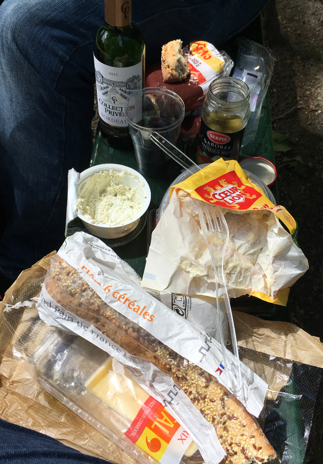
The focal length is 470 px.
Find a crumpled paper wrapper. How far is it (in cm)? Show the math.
Location: (243, 254)
Edges: (150, 247), (307, 262)
Size in pixels = sqrt((307 - 150)**2 + (262 - 247)**2) = 158 px
Real size ~ 15.7 cm
Depth = focal length * real size / size in pixels = 470 * 15.7 / 158 = 46.7 cm
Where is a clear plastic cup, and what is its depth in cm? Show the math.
Location: (156, 119)
Edges: (151, 176), (155, 87)
Size in pixels = sqrt((155 - 151)**2 + (176 - 87)**2) = 89 px
Real size ~ 10.7 cm
Depth = focal length * real size / size in pixels = 470 * 10.7 / 89 = 56.5 cm
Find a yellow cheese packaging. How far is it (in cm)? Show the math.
Location: (140, 414)
Edges: (98, 369), (187, 456)
Size in pixels = sqrt((187 - 98)**2 + (456 - 369)**2) = 124 px
Real size ~ 12.2 cm
Depth = focal length * real size / size in pixels = 470 * 12.2 / 124 = 46.2 cm
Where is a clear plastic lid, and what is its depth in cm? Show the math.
Location: (188, 174)
Edges: (165, 192), (264, 183)
Size in pixels = sqrt((264 - 165)**2 + (192 - 183)**2) = 99 px
Real size ~ 11.0 cm
Depth = focal length * real size / size in pixels = 470 * 11.0 / 99 = 52.2 cm
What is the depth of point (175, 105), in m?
0.567
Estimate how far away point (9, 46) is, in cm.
60.8
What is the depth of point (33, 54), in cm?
61.5
